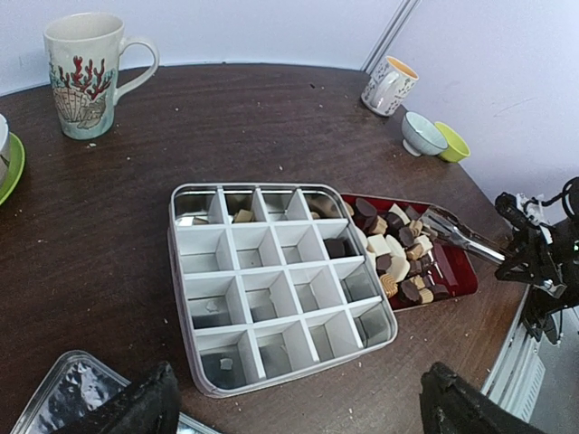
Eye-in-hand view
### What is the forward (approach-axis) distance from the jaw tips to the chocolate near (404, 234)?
Around 29.9cm

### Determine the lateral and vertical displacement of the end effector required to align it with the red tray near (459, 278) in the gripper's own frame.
Right: 25.1cm; down: 16.5cm

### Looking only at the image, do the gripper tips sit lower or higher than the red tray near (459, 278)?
Lower

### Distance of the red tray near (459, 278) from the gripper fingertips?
Around 42.1cm

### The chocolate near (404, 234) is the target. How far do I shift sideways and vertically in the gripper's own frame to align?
Right: 14.4cm; down: 9.0cm

